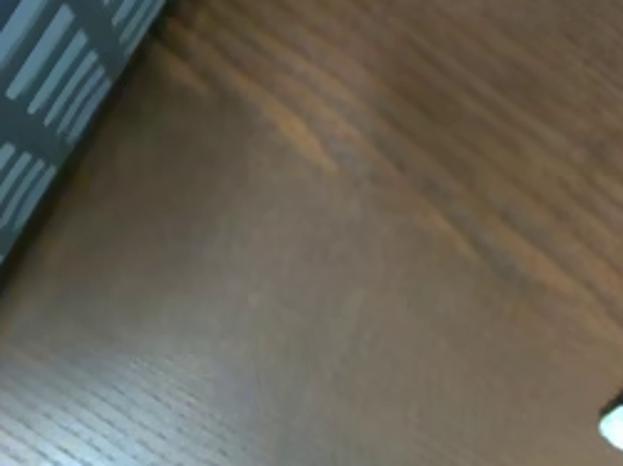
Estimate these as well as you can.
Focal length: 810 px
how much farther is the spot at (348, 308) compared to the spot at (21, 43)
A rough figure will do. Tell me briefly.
Roughly 149 mm farther from the camera.
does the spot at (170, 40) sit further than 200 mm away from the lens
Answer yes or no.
yes
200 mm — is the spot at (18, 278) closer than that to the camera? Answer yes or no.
no
